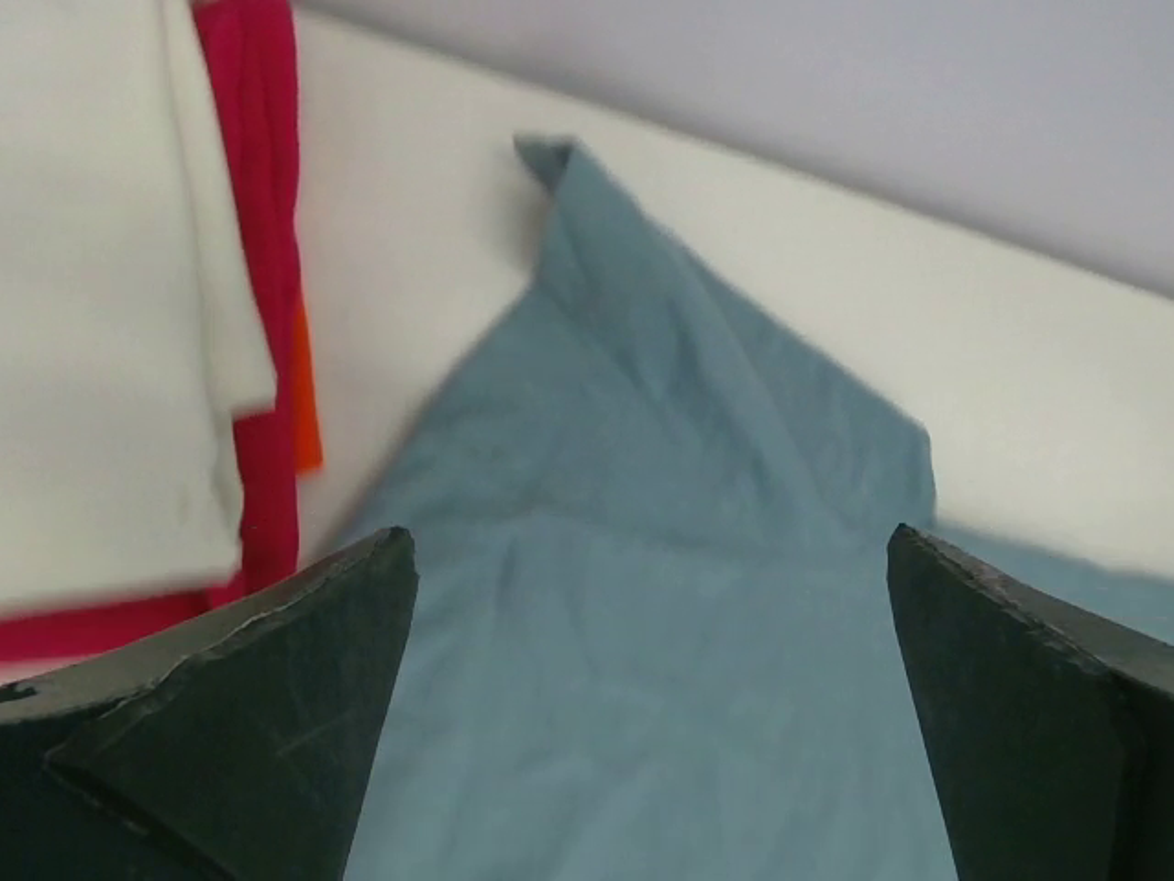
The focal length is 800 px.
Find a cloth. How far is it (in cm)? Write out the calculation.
Location: (655, 481)
Edges: (362, 511), (934, 511)
Span in the image = 934 - 362 = 572 px
True span ≈ 25.2 cm
Depth = focal length · true span / span in the image = 800 · 25.2 / 572 = 35.2 cm
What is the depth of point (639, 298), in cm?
34.6
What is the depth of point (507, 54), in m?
0.36
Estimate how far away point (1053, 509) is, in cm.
40.4
